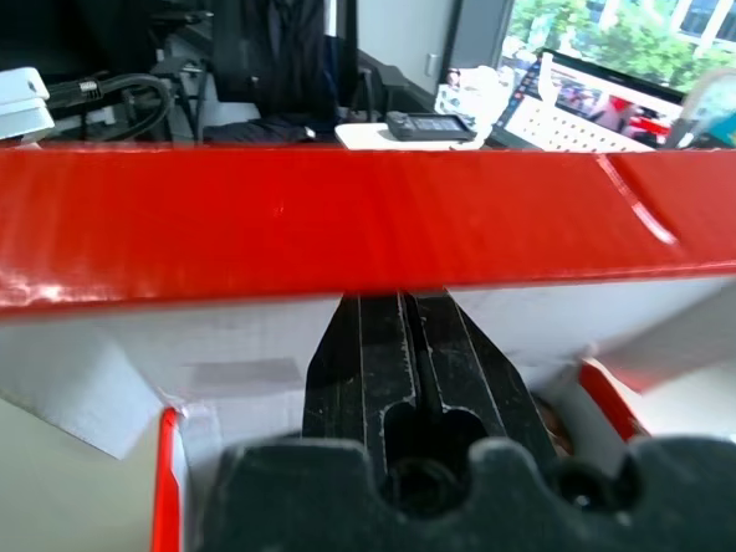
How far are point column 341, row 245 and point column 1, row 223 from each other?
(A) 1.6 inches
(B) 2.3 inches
B
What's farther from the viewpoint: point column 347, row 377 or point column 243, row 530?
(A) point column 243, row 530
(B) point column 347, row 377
B
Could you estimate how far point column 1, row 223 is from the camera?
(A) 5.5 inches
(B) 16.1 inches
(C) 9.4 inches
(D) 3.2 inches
D
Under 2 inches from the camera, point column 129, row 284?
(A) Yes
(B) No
B
